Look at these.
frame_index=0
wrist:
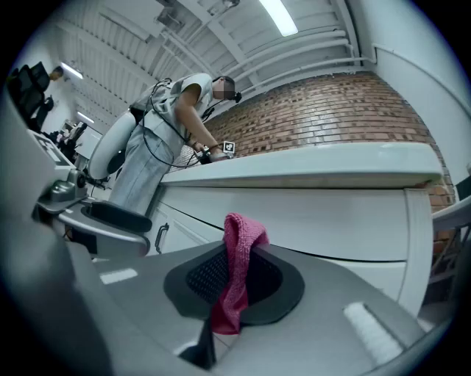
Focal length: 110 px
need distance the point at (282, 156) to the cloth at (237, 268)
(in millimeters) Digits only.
149

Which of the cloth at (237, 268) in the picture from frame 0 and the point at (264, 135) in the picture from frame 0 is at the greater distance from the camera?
point at (264, 135) in the picture from frame 0

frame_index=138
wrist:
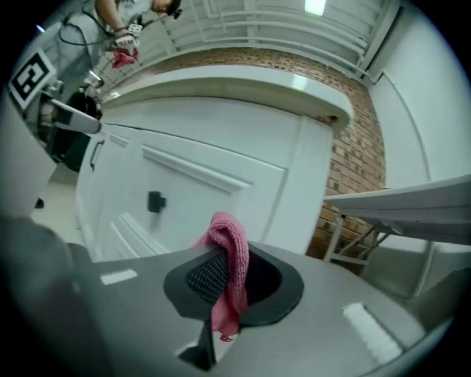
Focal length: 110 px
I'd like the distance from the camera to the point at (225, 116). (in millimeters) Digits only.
148

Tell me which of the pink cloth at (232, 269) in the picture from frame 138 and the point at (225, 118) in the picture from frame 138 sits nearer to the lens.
pink cloth at (232, 269) in the picture from frame 138

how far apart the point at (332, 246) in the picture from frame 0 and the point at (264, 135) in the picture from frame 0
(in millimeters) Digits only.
1030

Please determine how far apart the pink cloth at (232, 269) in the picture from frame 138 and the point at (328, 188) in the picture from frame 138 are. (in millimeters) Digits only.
695

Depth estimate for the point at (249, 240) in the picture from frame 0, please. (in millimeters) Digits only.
91

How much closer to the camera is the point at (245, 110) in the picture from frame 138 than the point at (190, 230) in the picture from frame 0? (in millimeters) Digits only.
130

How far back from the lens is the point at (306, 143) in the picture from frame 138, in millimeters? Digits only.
121

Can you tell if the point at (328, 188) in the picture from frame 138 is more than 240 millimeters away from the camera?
yes

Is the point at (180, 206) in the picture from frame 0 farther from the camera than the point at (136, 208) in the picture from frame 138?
yes

